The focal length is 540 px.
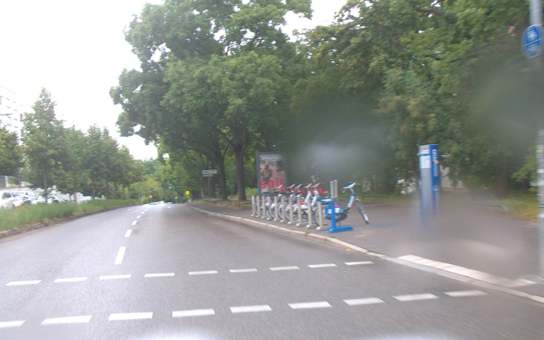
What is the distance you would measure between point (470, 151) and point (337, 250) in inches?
310

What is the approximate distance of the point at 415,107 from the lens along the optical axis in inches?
659

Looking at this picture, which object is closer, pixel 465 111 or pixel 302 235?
pixel 302 235

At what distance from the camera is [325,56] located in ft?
72.2

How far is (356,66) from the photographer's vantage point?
23.1 meters

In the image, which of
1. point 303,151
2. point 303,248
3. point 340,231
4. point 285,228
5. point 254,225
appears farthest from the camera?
point 303,151

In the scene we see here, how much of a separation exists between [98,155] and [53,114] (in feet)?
58.4

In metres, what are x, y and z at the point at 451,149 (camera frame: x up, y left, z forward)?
(0.61, -5.64, 16.79)

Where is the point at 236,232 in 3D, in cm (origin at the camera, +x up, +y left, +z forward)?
(-180, 108, 1619)

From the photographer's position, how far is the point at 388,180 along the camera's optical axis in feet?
76.0

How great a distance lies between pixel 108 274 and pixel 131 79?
858 inches

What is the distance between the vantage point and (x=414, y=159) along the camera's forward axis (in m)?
21.4

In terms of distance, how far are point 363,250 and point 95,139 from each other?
134ft

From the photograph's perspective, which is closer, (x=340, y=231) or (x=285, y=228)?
(x=340, y=231)

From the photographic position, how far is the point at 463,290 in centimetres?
692

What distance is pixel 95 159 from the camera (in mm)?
46556

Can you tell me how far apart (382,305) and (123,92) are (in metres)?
25.9

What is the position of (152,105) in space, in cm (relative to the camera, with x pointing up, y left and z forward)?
(359, 691, 3131)

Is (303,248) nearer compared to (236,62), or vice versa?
(303,248)

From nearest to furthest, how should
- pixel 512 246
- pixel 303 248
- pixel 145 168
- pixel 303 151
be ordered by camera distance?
pixel 512 246
pixel 303 248
pixel 303 151
pixel 145 168

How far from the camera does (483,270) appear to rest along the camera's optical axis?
308 inches

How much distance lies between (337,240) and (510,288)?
536 centimetres

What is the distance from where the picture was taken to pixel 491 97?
19349mm
